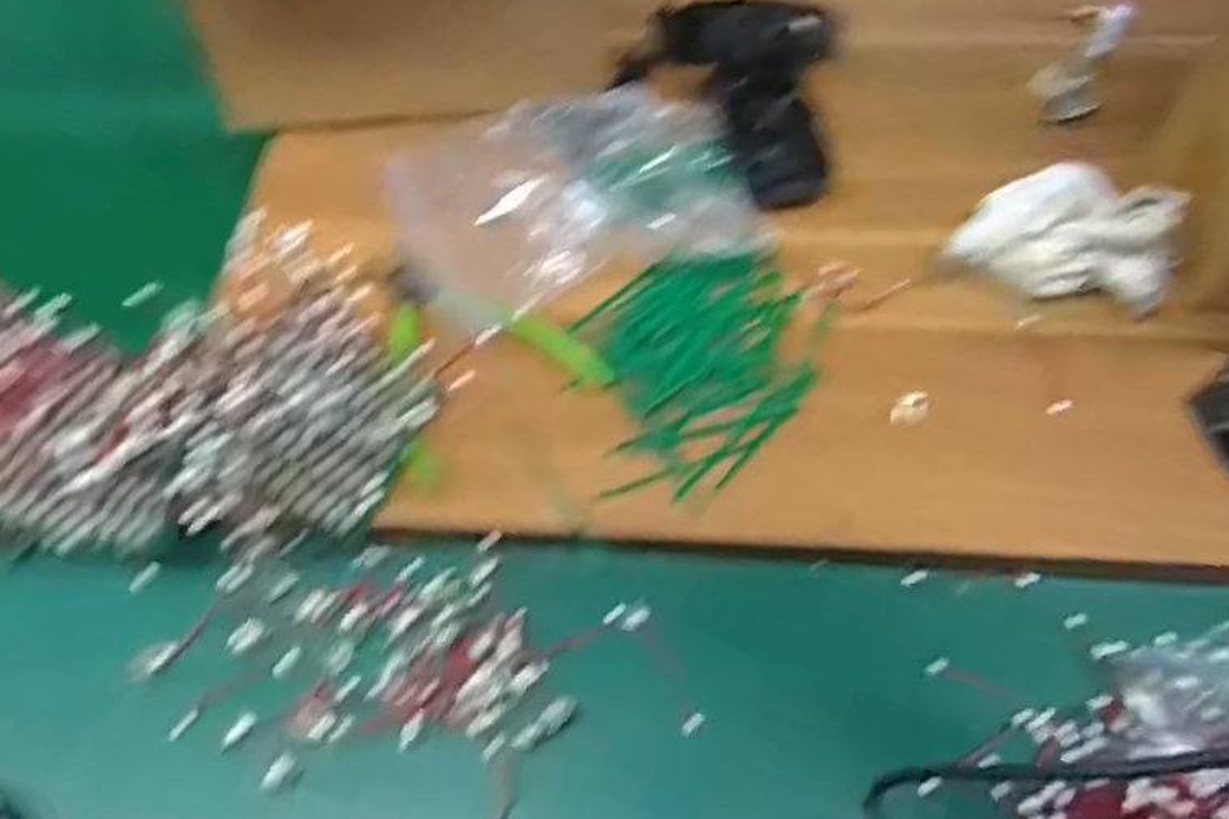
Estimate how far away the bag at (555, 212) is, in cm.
53.0
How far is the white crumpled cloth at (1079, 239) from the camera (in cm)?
50.0
